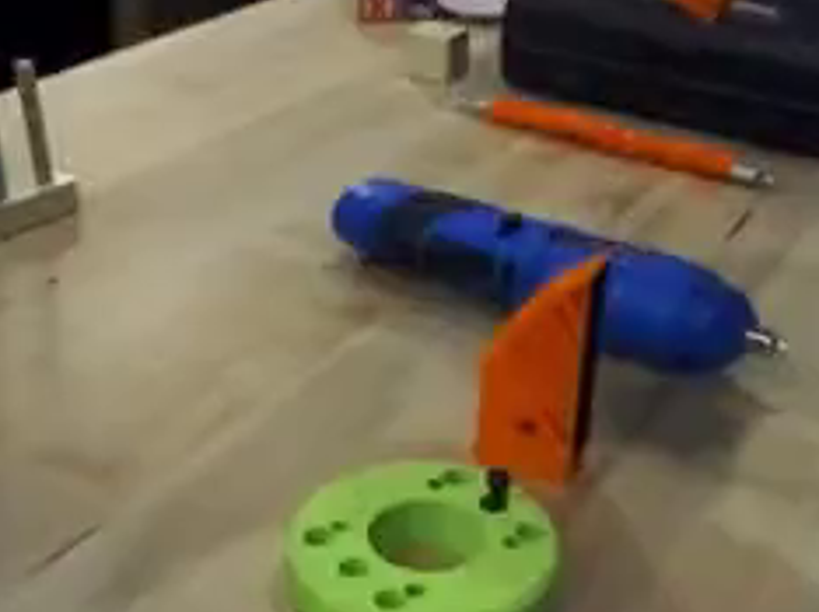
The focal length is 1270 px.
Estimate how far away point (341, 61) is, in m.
0.837
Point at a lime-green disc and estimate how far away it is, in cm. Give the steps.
Pixel: (418, 571)
Edges: (285, 564), (558, 564)
Apparent size = 558 − 285 = 273 px
Physical size ≈ 8.6 cm
Depth = focal length × physical size / apparent size = 1270 × 8.6 / 273 = 40.0 cm
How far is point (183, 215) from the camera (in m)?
0.632
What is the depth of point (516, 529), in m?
0.426
